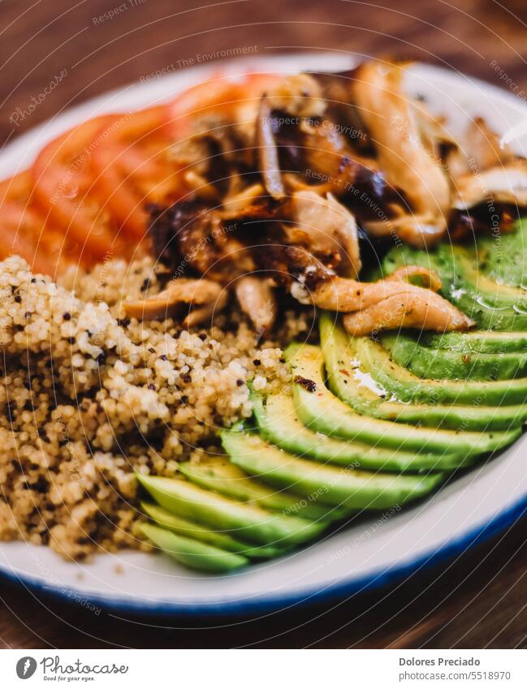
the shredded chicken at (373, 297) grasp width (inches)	0.8
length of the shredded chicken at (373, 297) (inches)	2.9
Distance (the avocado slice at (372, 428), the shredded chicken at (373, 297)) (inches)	2.2
